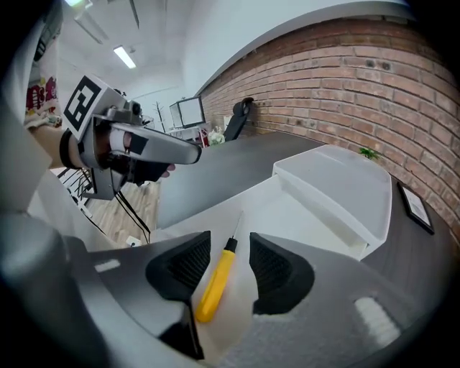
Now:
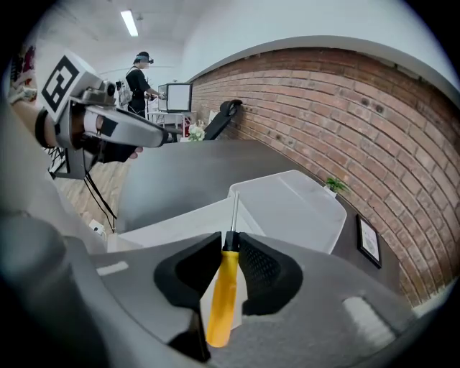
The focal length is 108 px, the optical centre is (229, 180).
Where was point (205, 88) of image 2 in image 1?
[213, 97]
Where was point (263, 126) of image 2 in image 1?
[280, 116]
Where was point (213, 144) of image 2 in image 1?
[238, 141]
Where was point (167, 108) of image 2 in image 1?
[183, 124]
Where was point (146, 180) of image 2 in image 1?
[182, 182]
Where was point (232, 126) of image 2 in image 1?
[249, 125]
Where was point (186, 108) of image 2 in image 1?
[200, 119]
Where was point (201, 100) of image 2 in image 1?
[212, 109]
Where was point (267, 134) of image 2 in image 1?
[286, 122]
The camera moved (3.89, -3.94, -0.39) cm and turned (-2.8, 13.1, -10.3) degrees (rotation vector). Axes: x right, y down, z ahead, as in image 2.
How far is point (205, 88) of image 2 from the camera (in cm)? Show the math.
In image 1: (213, 97)
Lens distortion: too large to triangulate
Estimated depth ≈ 148.4 cm
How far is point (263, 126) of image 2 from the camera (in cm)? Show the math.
In image 1: (280, 116)
Lens distortion: too large to triangulate
Estimated depth ≈ 74.1 cm
